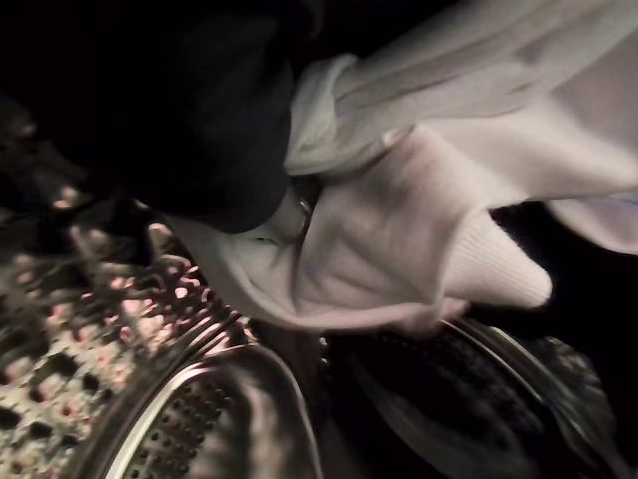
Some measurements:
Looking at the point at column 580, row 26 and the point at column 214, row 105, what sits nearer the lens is the point at column 214, row 105.
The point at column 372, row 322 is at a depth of ten centimetres.
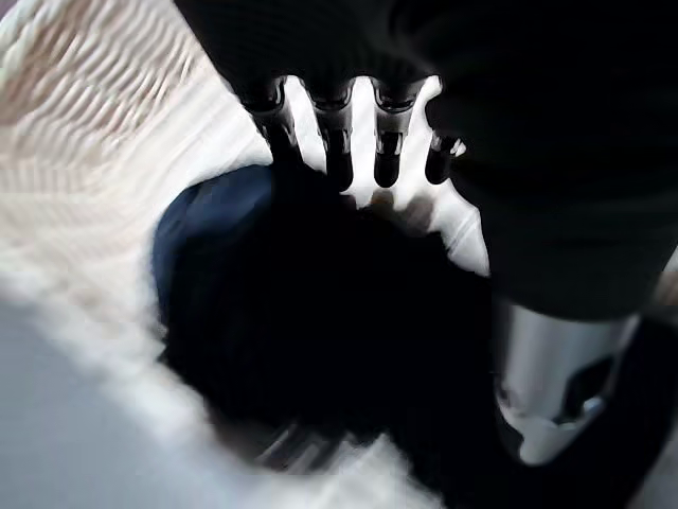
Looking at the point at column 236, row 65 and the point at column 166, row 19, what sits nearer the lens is the point at column 236, row 65.
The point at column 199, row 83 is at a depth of twenty-two centimetres.
